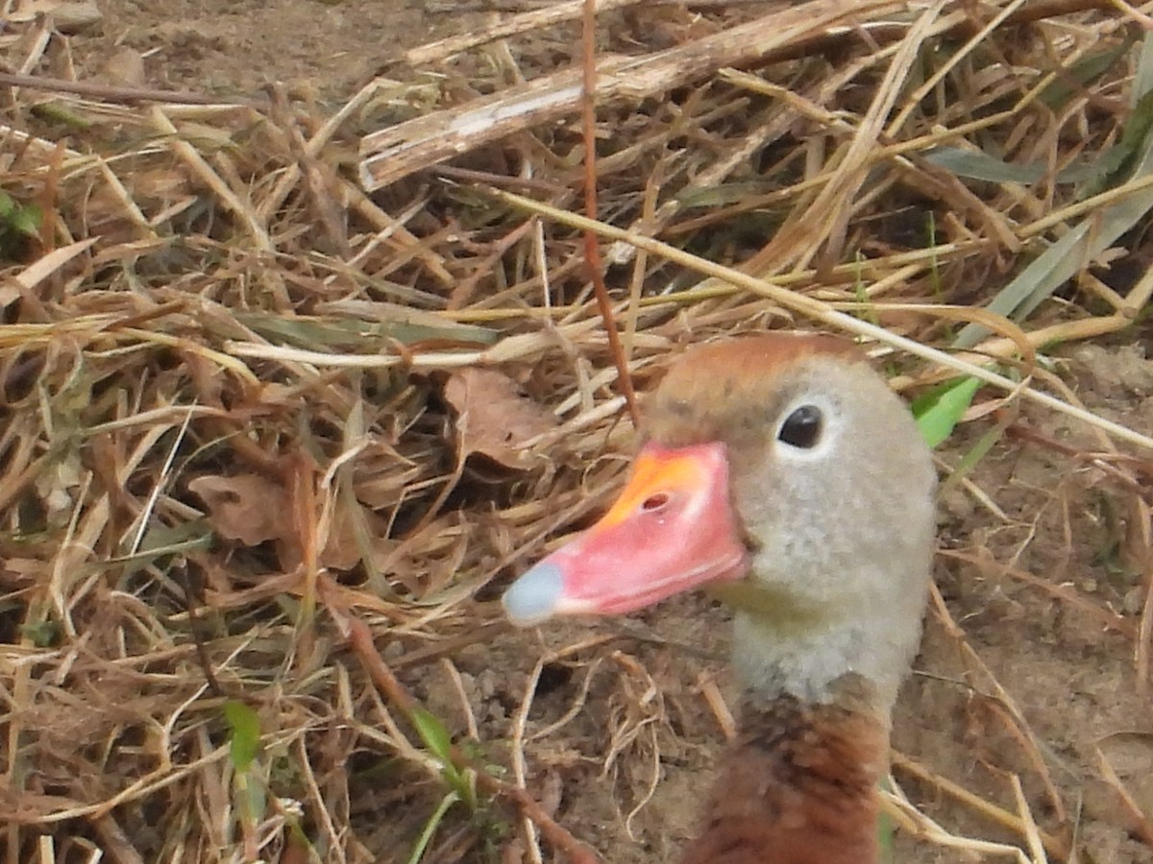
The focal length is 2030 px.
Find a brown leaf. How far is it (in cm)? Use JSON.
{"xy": [495, 415], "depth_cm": 43.9}
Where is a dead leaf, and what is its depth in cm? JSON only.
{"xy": [276, 522], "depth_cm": 42.2}
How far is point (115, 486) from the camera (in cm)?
41.8
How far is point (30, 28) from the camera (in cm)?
51.7
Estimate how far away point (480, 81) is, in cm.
51.3
